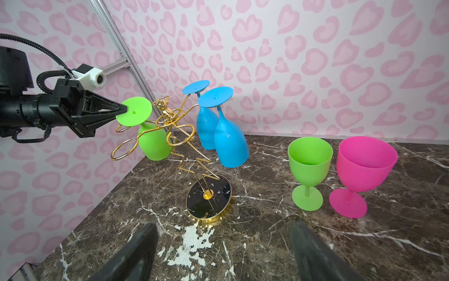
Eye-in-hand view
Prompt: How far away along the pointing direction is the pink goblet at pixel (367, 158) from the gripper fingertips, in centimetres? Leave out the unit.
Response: 21.7

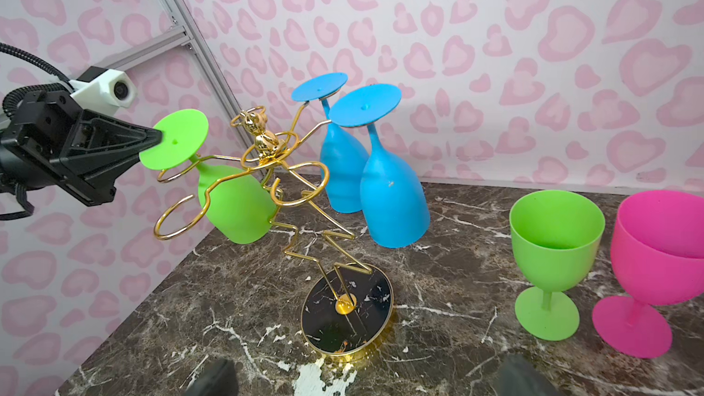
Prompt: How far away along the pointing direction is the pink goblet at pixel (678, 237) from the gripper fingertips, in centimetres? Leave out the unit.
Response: 19.8

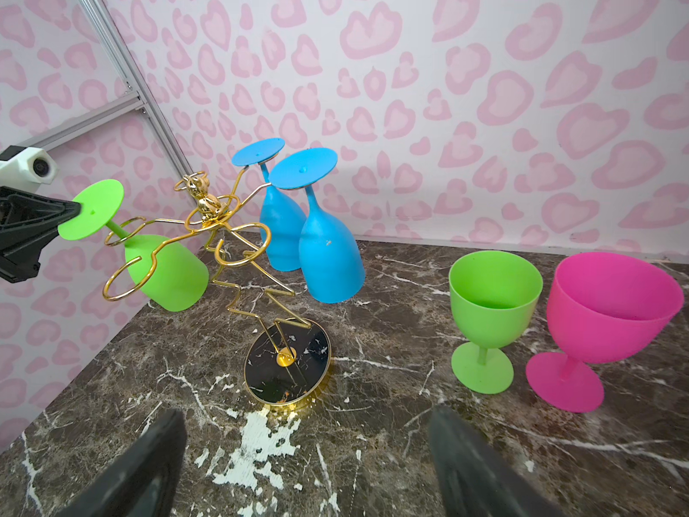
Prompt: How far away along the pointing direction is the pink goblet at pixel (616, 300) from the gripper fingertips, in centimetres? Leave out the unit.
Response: 18.6

